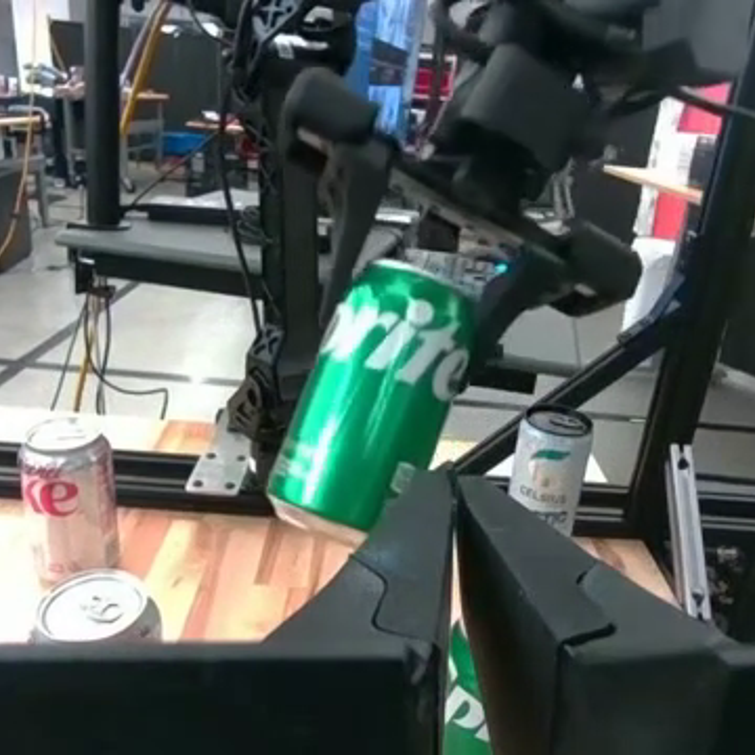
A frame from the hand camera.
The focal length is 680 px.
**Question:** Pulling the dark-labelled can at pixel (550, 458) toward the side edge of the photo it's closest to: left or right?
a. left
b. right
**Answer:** b

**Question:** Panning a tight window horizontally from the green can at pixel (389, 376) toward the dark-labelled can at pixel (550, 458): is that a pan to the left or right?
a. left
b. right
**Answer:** b

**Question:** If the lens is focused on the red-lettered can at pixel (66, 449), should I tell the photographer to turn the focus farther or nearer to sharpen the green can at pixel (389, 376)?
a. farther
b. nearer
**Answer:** b

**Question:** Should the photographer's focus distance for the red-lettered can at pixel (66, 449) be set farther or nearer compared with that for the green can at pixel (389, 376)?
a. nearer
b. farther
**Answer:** b

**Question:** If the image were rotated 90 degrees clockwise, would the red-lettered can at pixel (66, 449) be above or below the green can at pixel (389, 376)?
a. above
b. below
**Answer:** a

